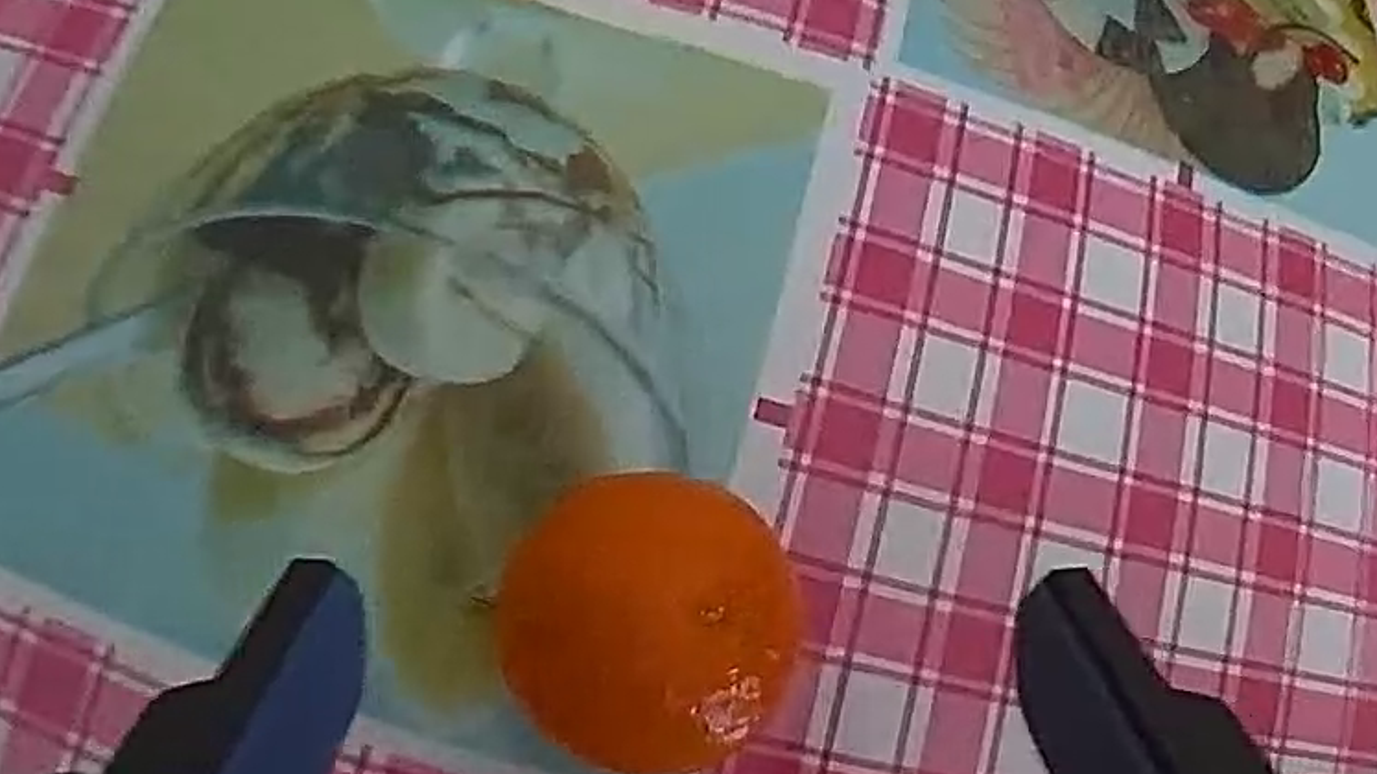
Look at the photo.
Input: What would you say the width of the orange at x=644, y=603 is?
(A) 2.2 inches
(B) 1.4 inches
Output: (B) 1.4 inches
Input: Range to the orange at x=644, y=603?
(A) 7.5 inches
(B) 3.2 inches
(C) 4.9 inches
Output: (C) 4.9 inches
